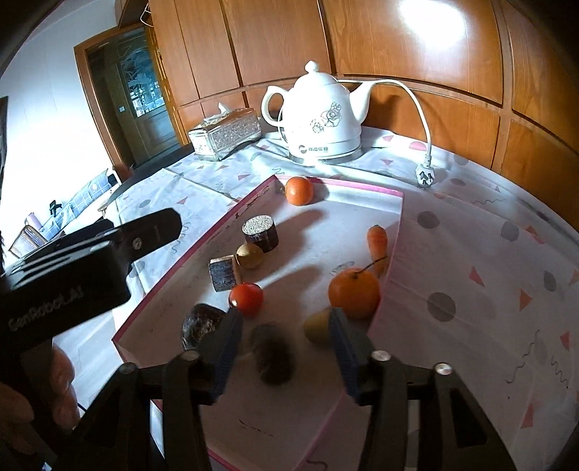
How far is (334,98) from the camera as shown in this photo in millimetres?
298

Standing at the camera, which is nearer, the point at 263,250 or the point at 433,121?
the point at 263,250

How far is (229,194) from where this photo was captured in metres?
0.357

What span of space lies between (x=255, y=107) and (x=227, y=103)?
0.555 ft

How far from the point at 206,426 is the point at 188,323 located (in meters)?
0.083

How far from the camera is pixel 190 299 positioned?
0.208 meters

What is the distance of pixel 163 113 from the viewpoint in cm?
294.9

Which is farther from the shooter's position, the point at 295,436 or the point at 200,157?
the point at 200,157

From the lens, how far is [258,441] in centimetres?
11.0

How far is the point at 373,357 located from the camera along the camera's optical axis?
0.073 m

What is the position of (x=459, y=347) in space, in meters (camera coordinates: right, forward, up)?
(0.142, 0.127, -0.076)

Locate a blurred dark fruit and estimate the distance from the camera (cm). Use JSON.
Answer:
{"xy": [273, 356], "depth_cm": 14.4}

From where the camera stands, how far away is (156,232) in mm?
99

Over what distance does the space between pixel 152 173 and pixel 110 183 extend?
1.561 m

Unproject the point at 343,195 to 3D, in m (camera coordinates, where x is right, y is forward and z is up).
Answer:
(0.075, 0.271, 0.074)

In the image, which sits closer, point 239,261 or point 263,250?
point 239,261

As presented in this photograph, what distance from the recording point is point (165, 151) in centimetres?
322.7

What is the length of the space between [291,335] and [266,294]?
4.7 centimetres

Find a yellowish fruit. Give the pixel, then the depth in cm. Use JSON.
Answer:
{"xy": [316, 328], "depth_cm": 15.2}
